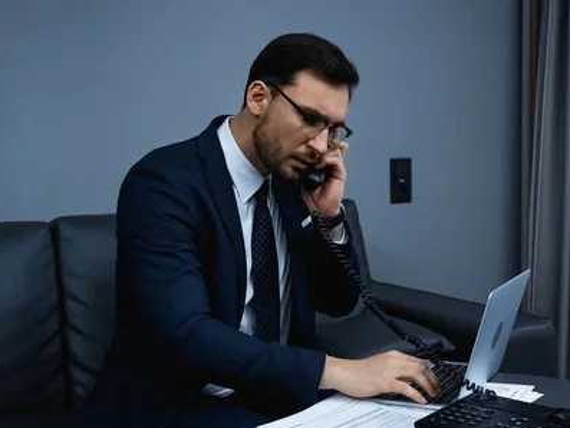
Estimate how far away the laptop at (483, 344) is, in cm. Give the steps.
Opposite edges: (396, 404), (530, 270)
Real size ≈ 33.4 cm
Size in the image = √((530 − 396)² + (404 − 270)²) = 190 px
Focal length ≈ 750 px
Distance = focal length × real size ÷ size in the image = 750 × 33.4 ÷ 190 = 131.8 cm
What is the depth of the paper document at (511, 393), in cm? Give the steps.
Opposite edges: (492, 390), (543, 394)
Real size ≈ 8.9 cm
Size in the image = √((543 − 492)² + (394 − 390)²) = 51 px
Distance = focal length × real size ÷ size in the image = 750 × 8.9 ÷ 51 = 130.9 cm
